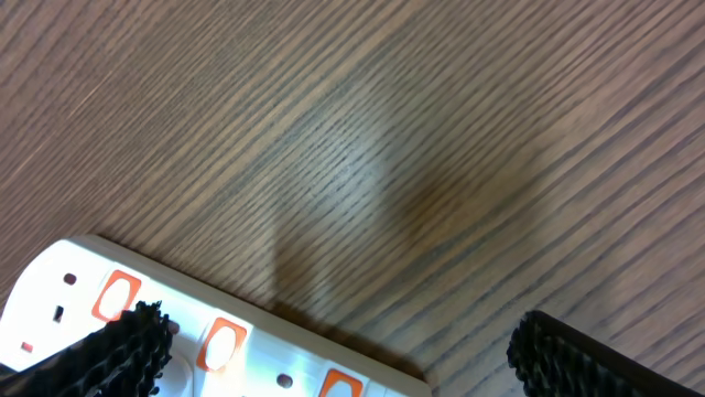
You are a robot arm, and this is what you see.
the orange-rimmed switch near (121, 288) left-right relation to gripper	Left.
